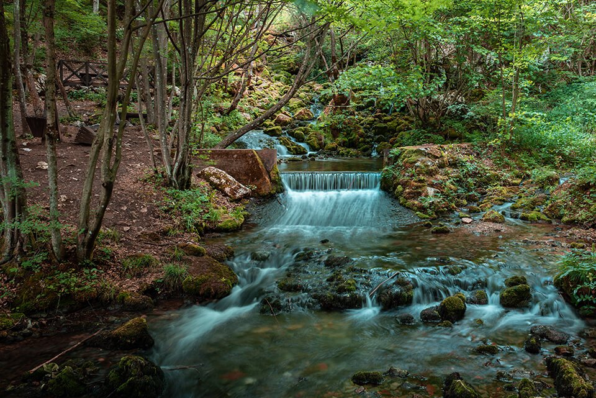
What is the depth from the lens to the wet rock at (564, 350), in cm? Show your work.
Edge pixels: (554, 351), (574, 351)
Physical size parallel to the image plane ≈ 20.7 cm
Apparent size = 574 - 554 = 20 px
Focal length ≈ 340 px
Depth = focal length * physical size / apparent size = 340 * 20.7 / 20 = 351.9 cm
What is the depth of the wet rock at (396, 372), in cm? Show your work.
Edge pixels: (386, 370), (409, 374)
Physical size parallel to the image plane ≈ 23.3 cm
Apparent size = sqrt((409 - 386)^2 + (374 - 370)^2) = 23 px
Depth = focal length * physical size / apparent size = 340 * 23.3 / 23 = 344.4 cm
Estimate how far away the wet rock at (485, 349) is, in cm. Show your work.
Edge pixels: (474, 349), (499, 349)
Physical size parallel to the image plane ≈ 27.0 cm
Apparent size = 499 - 474 = 25 px
Depth = focal length * physical size / apparent size = 340 * 27.0 / 25 = 367.2 cm
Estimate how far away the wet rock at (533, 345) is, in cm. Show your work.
Edge pixels: (532, 335), (532, 354)
Physical size parallel to the image plane ≈ 20.2 cm
Apparent size = 354 - 335 = 19 px
Depth = focal length * physical size / apparent size = 340 * 20.2 / 19 = 361.5 cm
